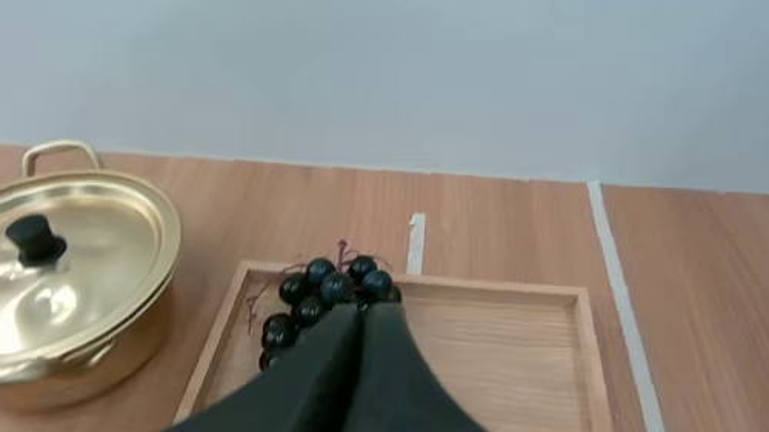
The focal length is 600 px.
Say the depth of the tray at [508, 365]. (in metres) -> 0.404 m.
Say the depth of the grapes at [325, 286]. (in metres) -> 0.376 m.
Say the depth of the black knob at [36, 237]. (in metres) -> 0.355 m.
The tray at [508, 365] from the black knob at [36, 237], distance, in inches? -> 12.1 in.
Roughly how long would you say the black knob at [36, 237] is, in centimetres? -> 3.3 cm.
